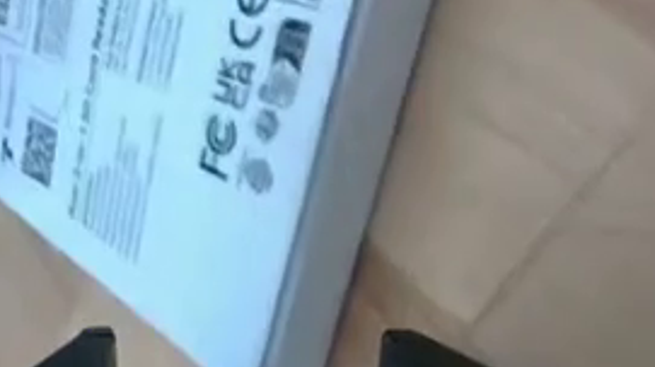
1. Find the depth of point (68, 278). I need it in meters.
I'd estimate 0.190 m.
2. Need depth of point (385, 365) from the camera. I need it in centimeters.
Roughly 10.7 cm.
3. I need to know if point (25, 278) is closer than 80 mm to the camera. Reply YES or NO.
NO
